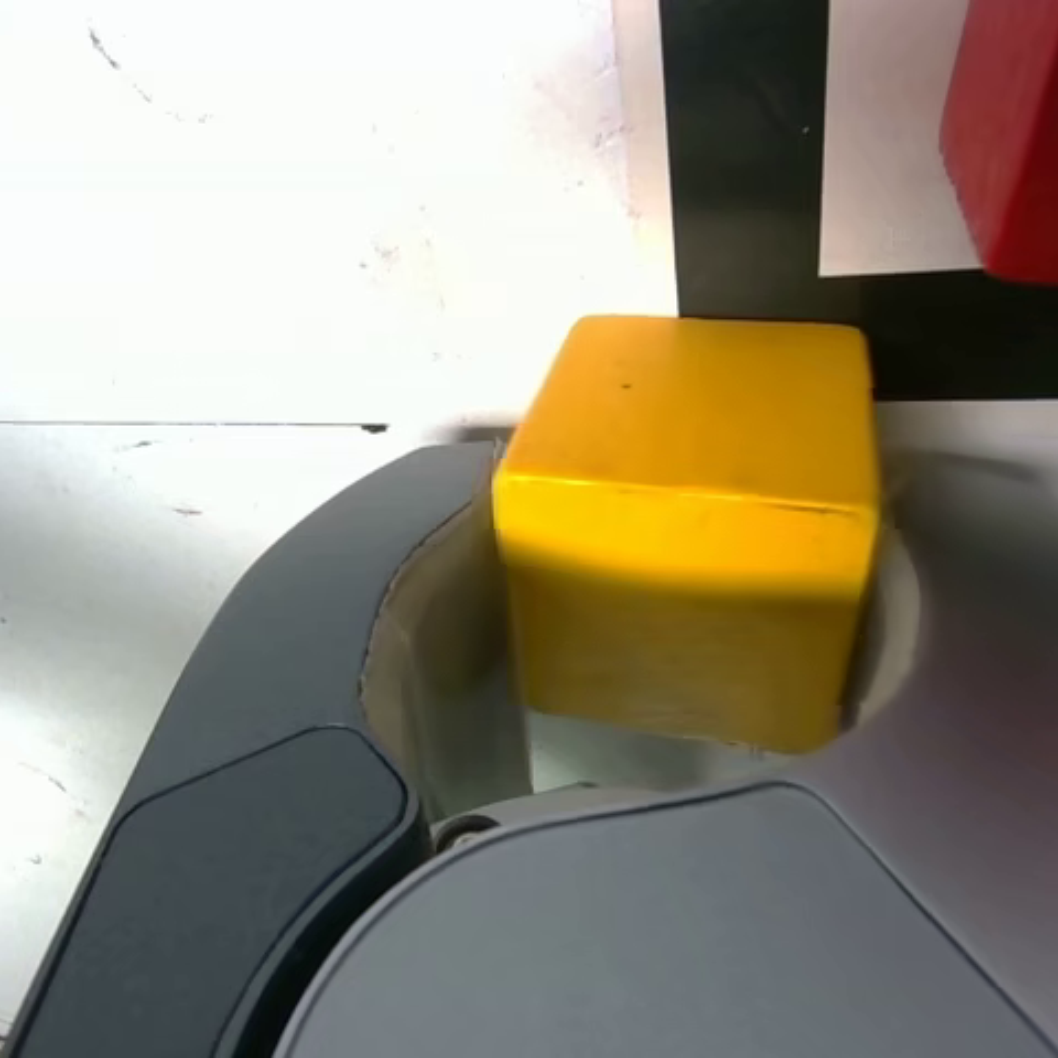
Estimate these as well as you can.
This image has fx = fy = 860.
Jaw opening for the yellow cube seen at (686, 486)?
The yellow cube seen at (686, 486) measures 40 millimetres across.
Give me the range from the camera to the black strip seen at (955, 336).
The image puts the black strip seen at (955, 336) at a depth of 110 millimetres.
